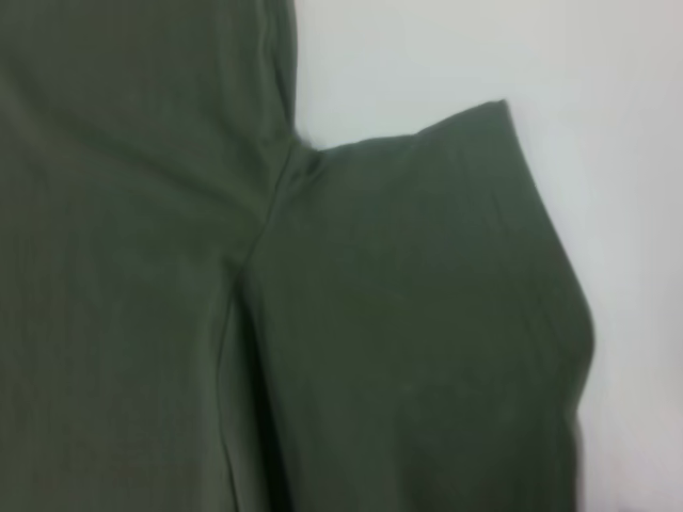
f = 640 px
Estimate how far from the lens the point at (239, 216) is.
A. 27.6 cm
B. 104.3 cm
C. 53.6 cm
A

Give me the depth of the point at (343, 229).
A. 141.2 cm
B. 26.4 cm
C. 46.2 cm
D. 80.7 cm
B

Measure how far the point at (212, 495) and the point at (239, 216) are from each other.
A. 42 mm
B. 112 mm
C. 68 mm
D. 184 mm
B

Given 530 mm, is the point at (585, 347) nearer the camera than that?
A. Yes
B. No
A

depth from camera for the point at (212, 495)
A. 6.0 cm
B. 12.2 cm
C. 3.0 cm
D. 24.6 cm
D

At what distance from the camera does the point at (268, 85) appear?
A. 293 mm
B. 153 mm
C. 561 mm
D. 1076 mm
A

